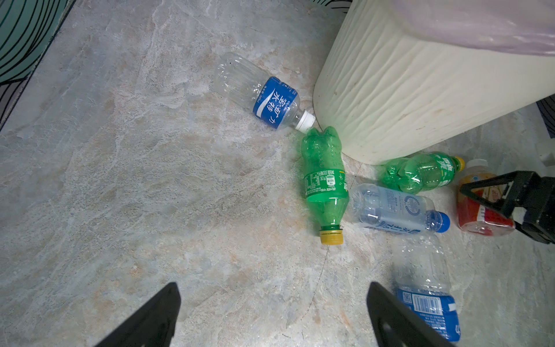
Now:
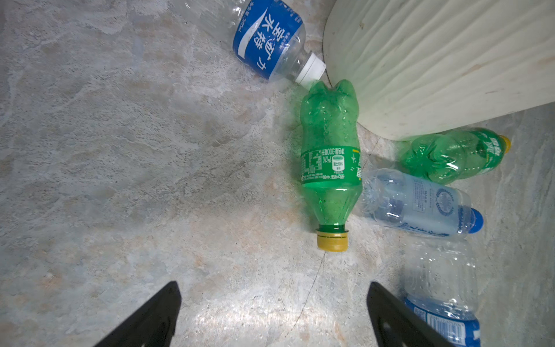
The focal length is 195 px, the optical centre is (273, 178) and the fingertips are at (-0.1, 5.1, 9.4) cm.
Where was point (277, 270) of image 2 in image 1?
[291, 265]
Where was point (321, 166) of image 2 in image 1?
[319, 183]
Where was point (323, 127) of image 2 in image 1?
[318, 157]
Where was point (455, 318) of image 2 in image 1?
[433, 294]
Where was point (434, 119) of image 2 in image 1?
[394, 147]
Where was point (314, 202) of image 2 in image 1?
[316, 212]
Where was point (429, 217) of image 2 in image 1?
[401, 217]
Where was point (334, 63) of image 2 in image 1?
[321, 114]
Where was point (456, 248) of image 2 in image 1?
[427, 240]
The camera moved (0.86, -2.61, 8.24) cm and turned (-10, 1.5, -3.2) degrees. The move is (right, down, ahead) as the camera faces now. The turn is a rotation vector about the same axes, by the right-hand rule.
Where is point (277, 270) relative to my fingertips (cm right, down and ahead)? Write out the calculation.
Same point in image 1: (291, 265)
Lens distortion: small
Without the rotation = (291, 265) rotated by (10, -1.5, 3.2) degrees = (281, 227)
Shift in y = 227 - 270 = -43 px
Pixels from centre = 227 - 178 = 49 px
Depth = (focal length · move down - pixels from centre · move ahead) / shift = (195 · (-2.61) - 49 · 8.24) / (-43) = (-508.95 - 403.76) / (-43) = -912.71 / (-43) = 21.2 cm
Right of the camera ≈ 0.4 cm
Down from the camera ≈ 9.4 cm
From the fingertips = (right, down, depth) - fingertips = (0.4, 9.4, 21.2) - (-0.1, 5.1, 9.4) = (0.5, 4.3, 11.8) cm
Would closing now pinch that exact spot? no
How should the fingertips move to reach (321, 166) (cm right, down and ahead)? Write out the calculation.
Same point in image 1: (319, 183)
Lens distortion: small
Without the rotation = (319, 183) rotated by (10, -1.5, 3.2) degrees = (315, 151)
Shift in y = 151 - 166 = -15 px
Pixels from centre = 151 - 178 = -27 px
Depth = (focal length · move down - pixels from centre · move ahead) / shift = (195 · (-2.61) - (-27) · 8.24) / (-15) = (-508.95 - (-222.48)) / (-15) = -286.47 / (-15) = 19.1 cm
Right of the camera = (x - centre x) · depth / focal length = (321 - 273) · 19.1 / 195 = 4.7 cm
Down from the camera = (y - centre y) · depth / focal length = (166 - 178) · 19.1 / 195 = -1.2 cm
From the fingertips = (right, down, depth) - fingertips = (4.7, -1.2, 19.1) - (-0.1, 5.1, 9.4) = (4.8, -6.3, 9.7) cm
Would closing now pinch that exact spot? no
